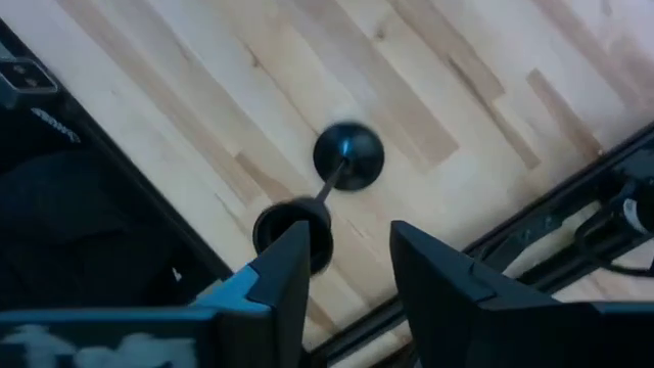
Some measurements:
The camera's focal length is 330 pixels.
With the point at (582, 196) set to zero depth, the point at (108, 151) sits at 10 cm.
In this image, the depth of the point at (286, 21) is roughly 31 cm.
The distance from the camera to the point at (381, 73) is 30 cm.
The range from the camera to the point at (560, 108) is 28 cm.
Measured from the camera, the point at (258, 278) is 7 cm away.
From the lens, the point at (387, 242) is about 34 cm away.
